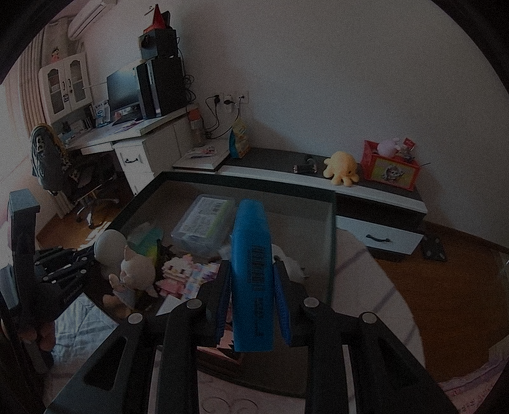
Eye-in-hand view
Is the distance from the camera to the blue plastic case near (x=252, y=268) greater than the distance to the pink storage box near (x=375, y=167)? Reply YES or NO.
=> NO
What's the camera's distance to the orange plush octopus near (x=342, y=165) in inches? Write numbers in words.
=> thirty-four inches
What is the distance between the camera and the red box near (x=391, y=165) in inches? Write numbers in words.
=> thirty-two inches
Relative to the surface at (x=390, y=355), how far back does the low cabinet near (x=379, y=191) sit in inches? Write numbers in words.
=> thirty-one inches
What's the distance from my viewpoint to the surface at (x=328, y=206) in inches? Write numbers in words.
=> ten inches
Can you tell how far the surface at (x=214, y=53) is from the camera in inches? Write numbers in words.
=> thirty-five inches
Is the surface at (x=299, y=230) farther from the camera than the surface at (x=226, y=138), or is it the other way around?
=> the surface at (x=226, y=138)
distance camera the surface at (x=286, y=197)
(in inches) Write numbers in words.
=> eleven inches
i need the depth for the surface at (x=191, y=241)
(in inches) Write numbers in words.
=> nine inches
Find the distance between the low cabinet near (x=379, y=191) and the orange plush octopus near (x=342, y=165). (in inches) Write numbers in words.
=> ten inches
